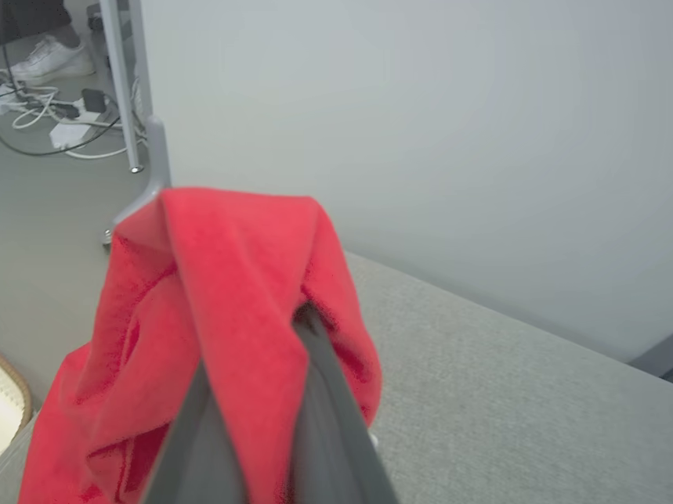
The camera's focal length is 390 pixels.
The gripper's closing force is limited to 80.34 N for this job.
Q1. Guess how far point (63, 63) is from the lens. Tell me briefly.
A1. Maybe 114.5 cm.

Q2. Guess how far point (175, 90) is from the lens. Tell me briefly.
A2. Approximately 64.3 cm.

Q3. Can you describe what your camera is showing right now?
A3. A gripper holds a red cloth over a grey surface beside a plain pale panel, with cables and a person's shoe on the floor in the background.

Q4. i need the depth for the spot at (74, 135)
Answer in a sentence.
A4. The camera is 101.5 cm from the spot at (74, 135).

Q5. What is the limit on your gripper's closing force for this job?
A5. 80.34 N

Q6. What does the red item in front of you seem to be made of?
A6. It seems to be made of soft, fuzzy fabric.

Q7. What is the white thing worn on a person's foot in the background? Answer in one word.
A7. Shoe

